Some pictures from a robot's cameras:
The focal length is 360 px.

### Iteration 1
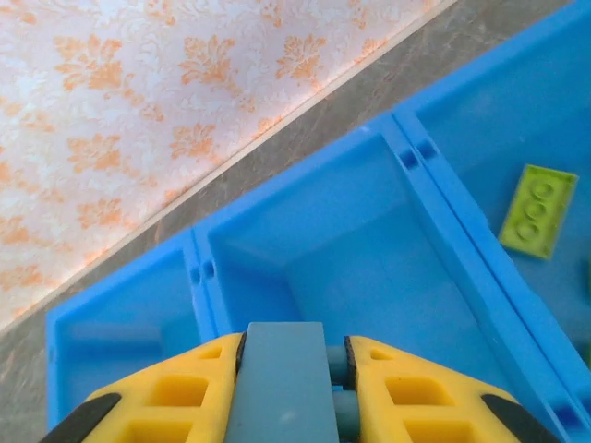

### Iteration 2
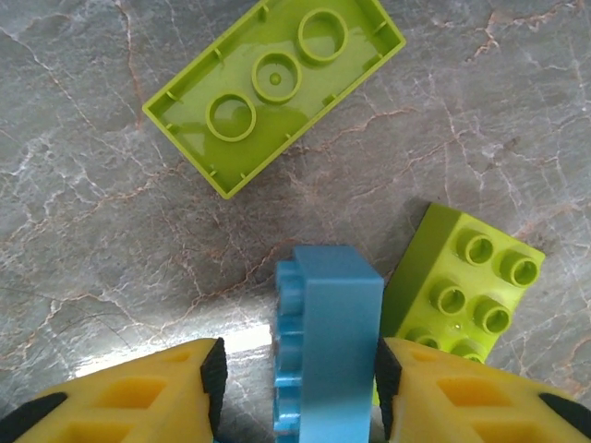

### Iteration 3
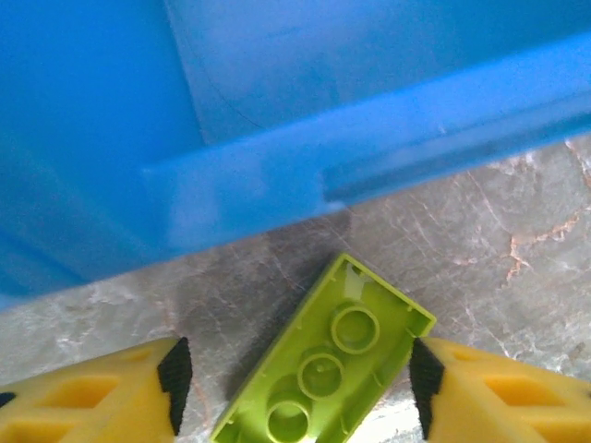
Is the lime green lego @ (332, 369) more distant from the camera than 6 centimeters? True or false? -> True
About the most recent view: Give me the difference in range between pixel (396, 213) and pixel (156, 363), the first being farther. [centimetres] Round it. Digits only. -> 4
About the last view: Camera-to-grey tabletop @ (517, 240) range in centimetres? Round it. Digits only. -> 11
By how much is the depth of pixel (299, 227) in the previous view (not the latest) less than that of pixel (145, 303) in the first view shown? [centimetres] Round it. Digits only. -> 19
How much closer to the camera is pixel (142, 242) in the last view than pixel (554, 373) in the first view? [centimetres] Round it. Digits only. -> 9
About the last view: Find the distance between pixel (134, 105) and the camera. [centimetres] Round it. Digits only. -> 6
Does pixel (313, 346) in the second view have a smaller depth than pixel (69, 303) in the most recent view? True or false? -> True
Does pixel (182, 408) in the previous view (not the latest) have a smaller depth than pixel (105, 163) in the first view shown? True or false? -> True
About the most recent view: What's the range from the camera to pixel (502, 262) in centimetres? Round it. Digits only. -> 11
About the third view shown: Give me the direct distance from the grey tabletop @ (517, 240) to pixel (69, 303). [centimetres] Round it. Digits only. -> 14
